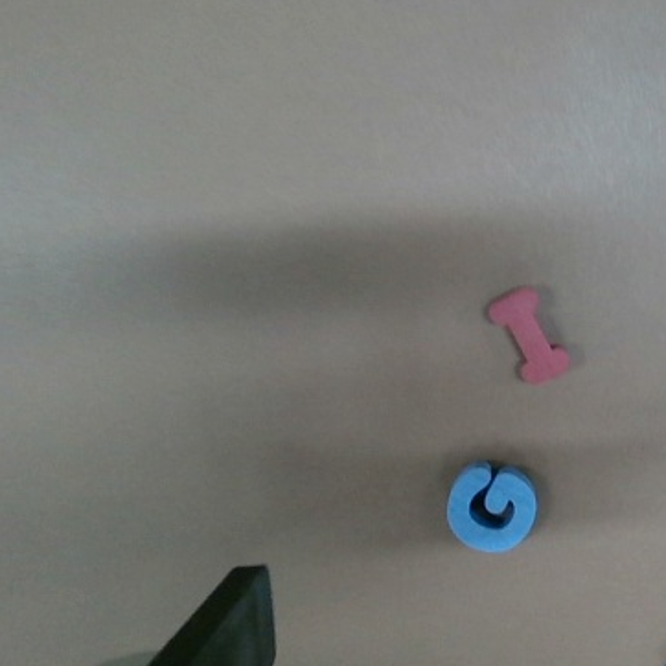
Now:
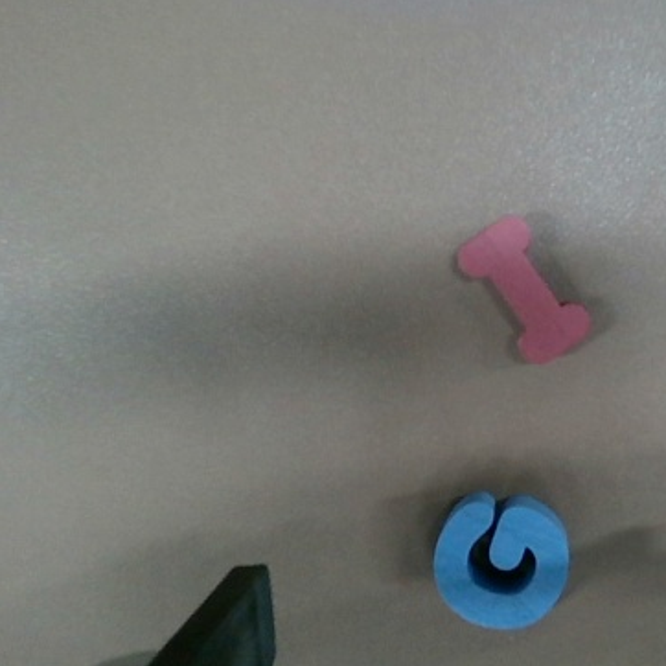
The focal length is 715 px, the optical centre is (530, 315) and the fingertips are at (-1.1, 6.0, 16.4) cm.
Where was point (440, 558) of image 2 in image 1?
[451, 501]
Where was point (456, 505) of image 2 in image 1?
[466, 467]
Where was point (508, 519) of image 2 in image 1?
[500, 481]
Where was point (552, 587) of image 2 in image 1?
[524, 528]
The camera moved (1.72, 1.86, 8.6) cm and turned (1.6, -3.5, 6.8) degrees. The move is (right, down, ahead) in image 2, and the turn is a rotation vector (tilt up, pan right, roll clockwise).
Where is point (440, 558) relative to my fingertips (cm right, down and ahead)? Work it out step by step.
Same point in image 1: (451, 501)
Lens distortion: small
Corrected for the turn = (451, 501) rotated by (-1.6, 3.5, -6.8) degrees = (518, 527)
Parallax in x = 518 - 440 = 78 px
Pixels from centre = 518 - 530 = -12 px
Depth = (focal length * move right - pixels from centre * move ahead) / parallax = (715 * 1.72 - (-12) * 8.6) / 78 = (1229.8 - (-103.2)) / 78 = 1333 / 78 = 17.1 cm
Right of the camera = (x - centre x) * depth / focal length = (440 - 530) * 17.1 / 715 = -2.2 cm
Down from the camera = (y - centre y) * depth / focal length = (558 - 315) * 17.1 / 715 = 5.8 cm
Offset = (right, down, depth) - fingertips = (-2.2, 5.8, 17.1) - (-1.1, 6.0, 16.4) = (-1.1, -0.2, 0.7) cm
Between the fingers? maybe
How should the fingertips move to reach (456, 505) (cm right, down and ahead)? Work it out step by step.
Same point in image 1: (466, 467)
Lens distortion: small
Corrected for the turn = (466, 467) rotated by (-1.6, 3.5, -6.8) degrees = (529, 491)
Parallax in x = 529 - 456 = 73 px
Pixels from centre = 529 - 530 = -1 px
Depth = (focal length * move right - pixels from centre * move ahead) / parallax = (715 * 1.72 - (-1) * 8.6) / 73 = (1229.8 - (-8.6)) / 73 = 1238.4 / 73 = 17.0 cm
Right of the camera = (x - centre x) * depth / focal length = (456 - 530) * 17.0 / 715 = -1.8 cm
Down from the camera = (y - centre y) * depth / focal length = (505 - 315) * 17.0 / 715 = 4.5 cm
Offset = (right, down, depth) - fingertips = (-1.8, 4.5, 17.0) - (-1.1, 6.0, 16.4) = (-0.7, -1.5, 0.6) cm
Between the fingers? maybe
